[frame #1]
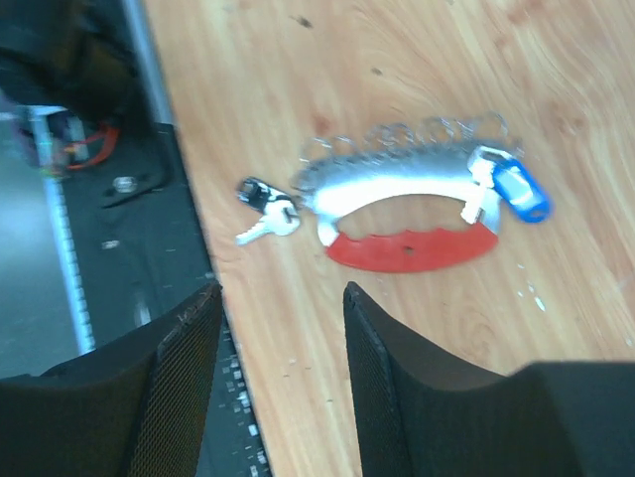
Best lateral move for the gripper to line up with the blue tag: right.
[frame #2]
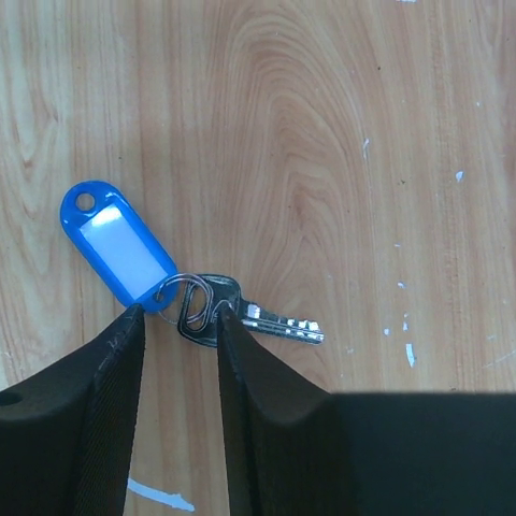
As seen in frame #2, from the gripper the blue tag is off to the left.
